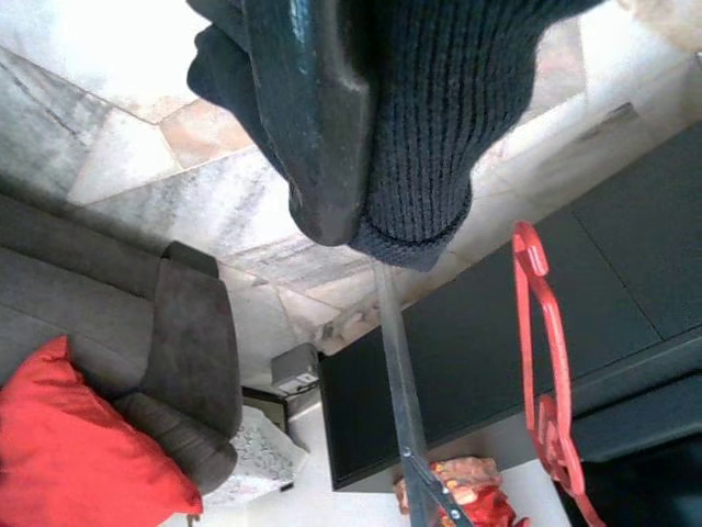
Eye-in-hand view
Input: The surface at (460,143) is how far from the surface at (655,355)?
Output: Estimated: 75.5 cm.
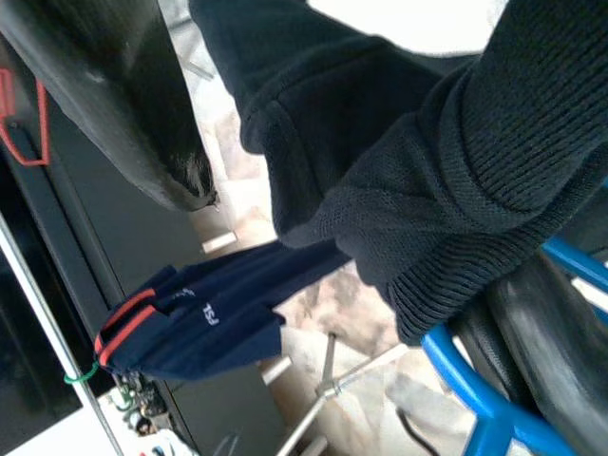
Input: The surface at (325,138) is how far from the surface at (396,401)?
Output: Estimated: 117.4 cm.
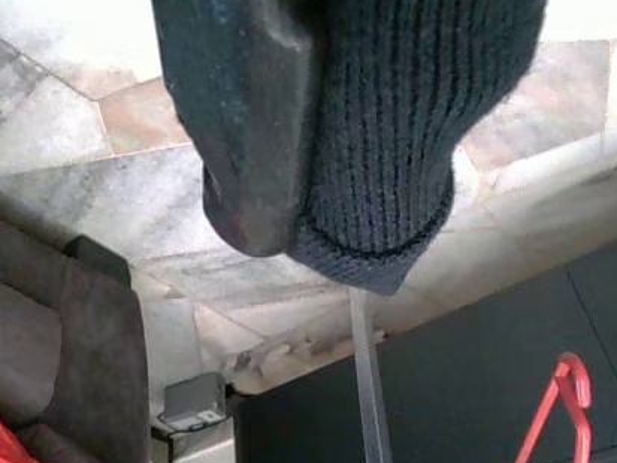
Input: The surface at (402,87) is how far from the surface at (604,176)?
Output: Estimated: 126.1 cm.
